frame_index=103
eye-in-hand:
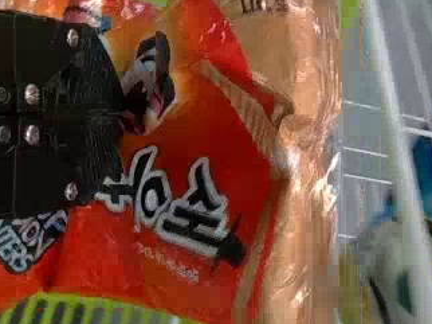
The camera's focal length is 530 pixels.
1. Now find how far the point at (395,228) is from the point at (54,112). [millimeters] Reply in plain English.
The distance of the point at (54,112) from the point at (395,228) is about 381 mm.
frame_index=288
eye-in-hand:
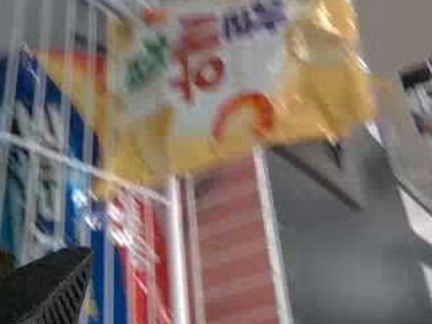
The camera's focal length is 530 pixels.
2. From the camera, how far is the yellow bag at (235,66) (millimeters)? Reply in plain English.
The distance from the camera to the yellow bag at (235,66) is 401 mm.
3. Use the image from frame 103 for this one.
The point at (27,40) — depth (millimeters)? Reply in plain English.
The distance from the camera to the point at (27,40) is 134 mm.
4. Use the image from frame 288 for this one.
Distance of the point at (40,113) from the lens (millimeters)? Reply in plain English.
The camera is separated from the point at (40,113) by 464 mm.
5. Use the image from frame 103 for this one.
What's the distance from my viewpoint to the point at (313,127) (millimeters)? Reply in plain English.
By my estimate, the point at (313,127) is 153 mm from the camera.
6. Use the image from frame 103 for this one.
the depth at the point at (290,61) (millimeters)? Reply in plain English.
From where the picture was taken, the point at (290,61) is about 152 mm away.
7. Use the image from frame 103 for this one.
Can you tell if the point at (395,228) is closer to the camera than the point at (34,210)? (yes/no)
no
